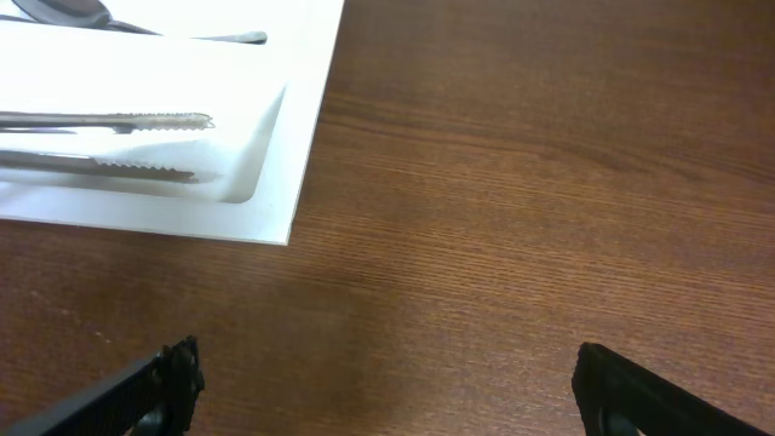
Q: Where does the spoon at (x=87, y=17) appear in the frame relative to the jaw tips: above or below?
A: above
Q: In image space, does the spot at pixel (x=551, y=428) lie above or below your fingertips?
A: below
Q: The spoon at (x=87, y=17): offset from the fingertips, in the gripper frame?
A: left: 21.2 cm, then up: 8.5 cm, then forward: 23.7 cm
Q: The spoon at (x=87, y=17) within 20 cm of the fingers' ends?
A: no
